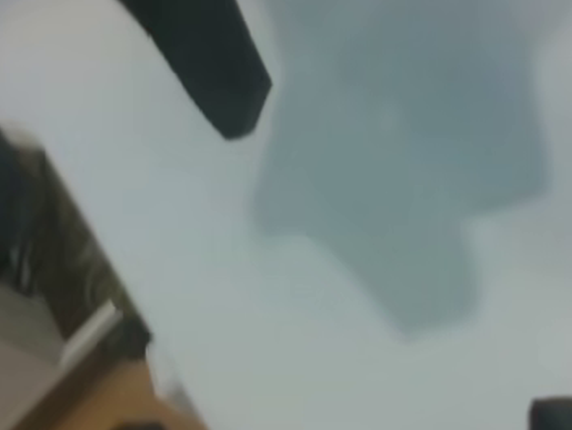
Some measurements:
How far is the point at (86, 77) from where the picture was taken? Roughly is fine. 35 cm or so.
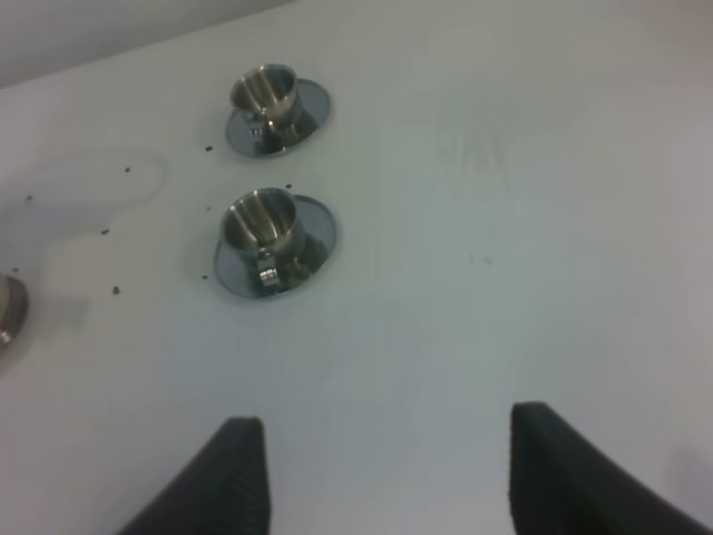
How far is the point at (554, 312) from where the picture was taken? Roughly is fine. 42 cm or so.
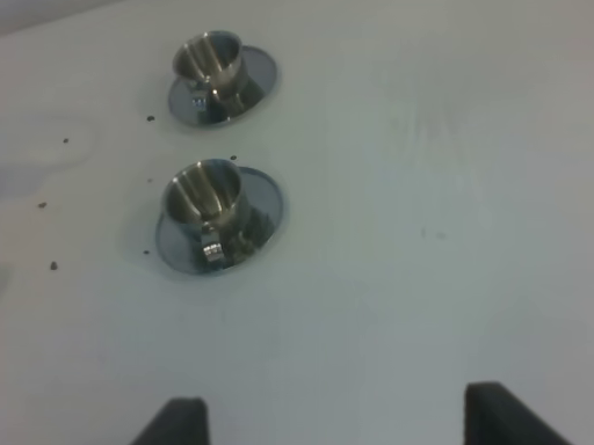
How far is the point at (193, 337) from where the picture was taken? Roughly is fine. 45 cm or so.
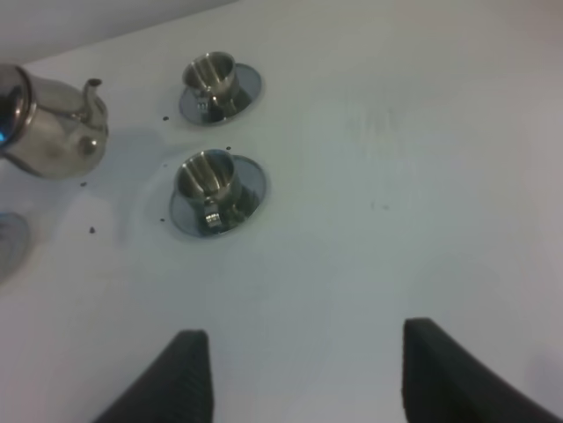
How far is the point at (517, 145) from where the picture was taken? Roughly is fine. 46 cm or so.
